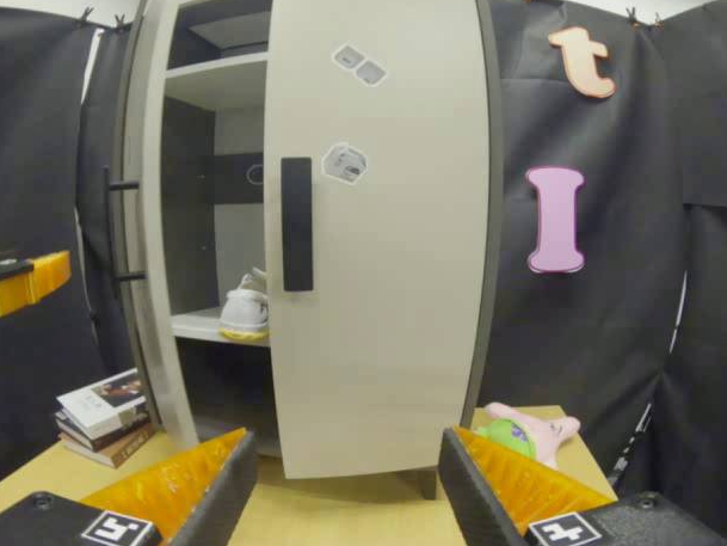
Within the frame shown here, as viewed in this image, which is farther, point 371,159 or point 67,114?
point 67,114

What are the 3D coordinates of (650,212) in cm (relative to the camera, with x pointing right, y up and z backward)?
(80.6, 20.2, -83.9)

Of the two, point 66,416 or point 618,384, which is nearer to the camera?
point 66,416

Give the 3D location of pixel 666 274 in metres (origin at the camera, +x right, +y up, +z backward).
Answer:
(0.886, 0.008, -0.855)

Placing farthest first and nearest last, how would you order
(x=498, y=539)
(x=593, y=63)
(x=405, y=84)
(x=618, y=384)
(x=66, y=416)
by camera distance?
(x=618, y=384) → (x=593, y=63) → (x=66, y=416) → (x=405, y=84) → (x=498, y=539)

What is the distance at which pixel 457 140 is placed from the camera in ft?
1.309

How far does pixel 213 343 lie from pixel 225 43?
2.343 feet

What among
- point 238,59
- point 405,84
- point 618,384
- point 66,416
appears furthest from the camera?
point 618,384

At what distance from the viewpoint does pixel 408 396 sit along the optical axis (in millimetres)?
462

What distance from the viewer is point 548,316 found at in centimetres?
95.9

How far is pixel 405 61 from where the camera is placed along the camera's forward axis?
0.371m

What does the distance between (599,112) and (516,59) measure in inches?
11.10

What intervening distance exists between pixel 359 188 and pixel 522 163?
2.271ft

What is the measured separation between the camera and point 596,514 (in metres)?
0.064

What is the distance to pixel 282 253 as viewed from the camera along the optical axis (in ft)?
1.249

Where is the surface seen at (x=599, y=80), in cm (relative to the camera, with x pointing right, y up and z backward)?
(67.1, 61.8, -79.1)

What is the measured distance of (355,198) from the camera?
40.4 centimetres

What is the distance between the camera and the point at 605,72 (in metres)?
0.778

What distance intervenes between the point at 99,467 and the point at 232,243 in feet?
1.960

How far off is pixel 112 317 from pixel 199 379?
2.016 feet

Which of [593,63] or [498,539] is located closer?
[498,539]

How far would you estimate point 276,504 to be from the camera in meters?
0.525

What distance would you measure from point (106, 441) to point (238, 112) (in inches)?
30.98
